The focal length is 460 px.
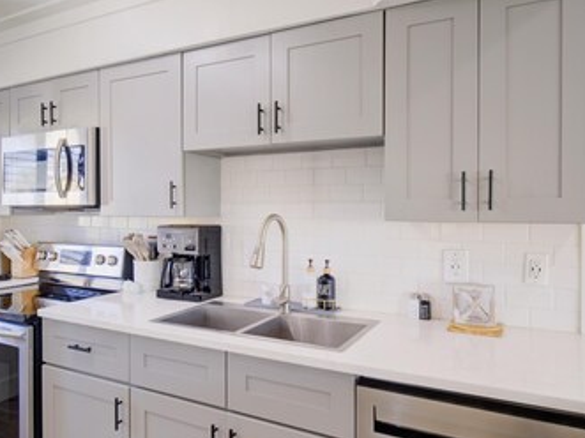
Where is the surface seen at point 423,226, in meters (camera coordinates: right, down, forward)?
(0.57, 0.04, 2.08)

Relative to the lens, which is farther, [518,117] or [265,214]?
[265,214]

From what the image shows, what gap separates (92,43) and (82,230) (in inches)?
48.3

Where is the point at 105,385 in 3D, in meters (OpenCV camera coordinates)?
(-0.82, 0.73, 1.93)

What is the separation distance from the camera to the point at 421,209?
1.77m

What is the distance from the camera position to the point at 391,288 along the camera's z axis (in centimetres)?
213

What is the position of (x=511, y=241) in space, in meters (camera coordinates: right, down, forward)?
(0.88, 0.09, 1.94)

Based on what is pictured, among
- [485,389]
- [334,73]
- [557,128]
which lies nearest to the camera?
[485,389]

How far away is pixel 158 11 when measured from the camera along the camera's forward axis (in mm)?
2241

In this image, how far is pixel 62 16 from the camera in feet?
8.28

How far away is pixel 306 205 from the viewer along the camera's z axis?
90.8 inches

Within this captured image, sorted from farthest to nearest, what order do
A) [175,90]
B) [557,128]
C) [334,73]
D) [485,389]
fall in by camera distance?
1. [175,90]
2. [334,73]
3. [557,128]
4. [485,389]

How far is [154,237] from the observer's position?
2.71m

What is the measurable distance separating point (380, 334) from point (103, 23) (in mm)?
2110

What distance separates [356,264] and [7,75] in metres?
2.44

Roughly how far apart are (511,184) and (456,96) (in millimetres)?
370

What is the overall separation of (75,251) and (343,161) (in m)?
1.85

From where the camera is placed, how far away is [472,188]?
170cm

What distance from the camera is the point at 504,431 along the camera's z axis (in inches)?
51.2

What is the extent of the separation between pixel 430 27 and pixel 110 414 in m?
2.03

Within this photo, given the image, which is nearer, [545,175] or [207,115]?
[545,175]

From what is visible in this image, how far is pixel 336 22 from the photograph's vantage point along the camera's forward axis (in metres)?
1.89

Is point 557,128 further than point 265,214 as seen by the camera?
No
